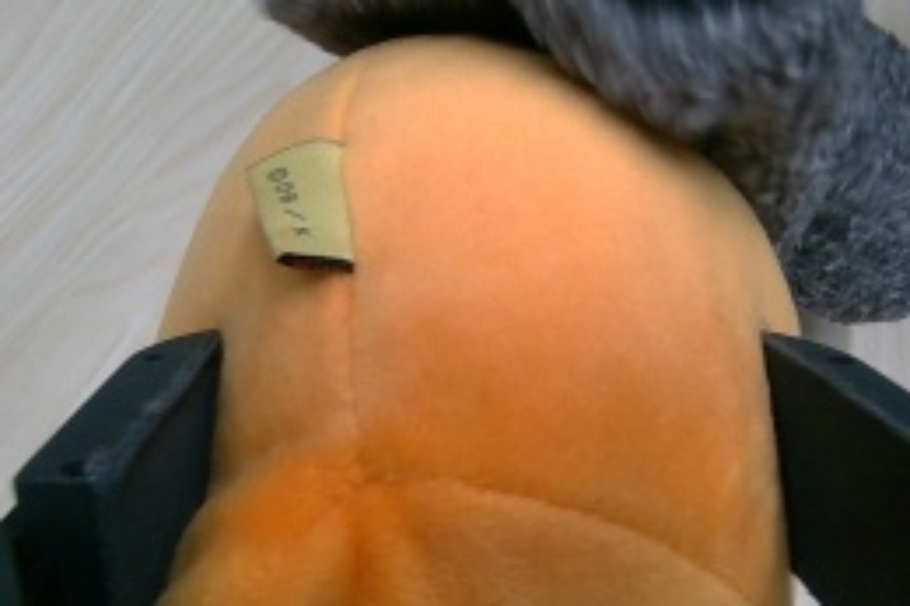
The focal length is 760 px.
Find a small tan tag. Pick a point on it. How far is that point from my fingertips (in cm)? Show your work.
Where the fingertips would meet: pixel (481, 380), depth ≈ 11.4 cm
Small tan tag: pixel (309, 204), depth ≈ 8.3 cm
Ahead = object depth - fingertip depth = 8.3 - 11.4 = -3.1 cm
Right of the fingertips ≈ -2.1 cm
Down from the fingertips ≈ -2.1 cm
Straight-line distance = sqrt(ahead^2 + right^2 + down^2) = sqrt((-3.1)^2 + (-2.1)^2 + (-2.1)^2) = 4.3 cm
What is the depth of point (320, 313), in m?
0.081
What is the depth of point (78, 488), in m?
0.064
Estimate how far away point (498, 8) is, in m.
0.120
